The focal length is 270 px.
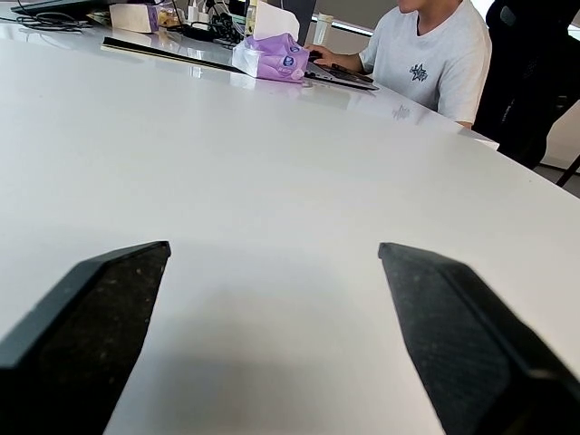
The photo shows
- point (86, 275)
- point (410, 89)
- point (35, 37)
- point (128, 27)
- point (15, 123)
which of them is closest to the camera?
point (86, 275)

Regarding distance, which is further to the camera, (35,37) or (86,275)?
(35,37)

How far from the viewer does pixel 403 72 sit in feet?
2.797

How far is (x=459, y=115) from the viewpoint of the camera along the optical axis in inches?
29.87

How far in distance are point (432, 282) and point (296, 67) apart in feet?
1.720

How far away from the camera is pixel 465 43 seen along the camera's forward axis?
2.433 ft

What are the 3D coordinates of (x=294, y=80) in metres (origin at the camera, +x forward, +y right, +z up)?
(0.506, 0.017, 0.282)

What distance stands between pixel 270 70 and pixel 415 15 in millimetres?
665

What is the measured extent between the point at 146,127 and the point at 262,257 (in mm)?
154

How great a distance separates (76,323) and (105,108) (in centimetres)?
22.6

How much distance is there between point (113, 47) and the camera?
1.409 feet

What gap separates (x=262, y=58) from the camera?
0.461 meters

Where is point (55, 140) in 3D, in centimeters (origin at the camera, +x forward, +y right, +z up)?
(16.7, -14.0, 5.7)

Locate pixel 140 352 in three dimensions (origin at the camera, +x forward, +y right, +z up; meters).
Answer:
(0.085, -0.044, -0.036)

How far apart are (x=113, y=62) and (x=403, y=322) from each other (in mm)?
444

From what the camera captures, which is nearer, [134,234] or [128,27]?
[134,234]

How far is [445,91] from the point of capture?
0.777m

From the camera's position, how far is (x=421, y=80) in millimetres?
821

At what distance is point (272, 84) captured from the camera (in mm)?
455

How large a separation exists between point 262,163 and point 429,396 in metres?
0.174

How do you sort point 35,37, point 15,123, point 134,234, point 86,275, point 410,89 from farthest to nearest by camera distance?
point 410,89, point 35,37, point 15,123, point 134,234, point 86,275

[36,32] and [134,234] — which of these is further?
[36,32]

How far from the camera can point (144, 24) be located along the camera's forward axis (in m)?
0.637
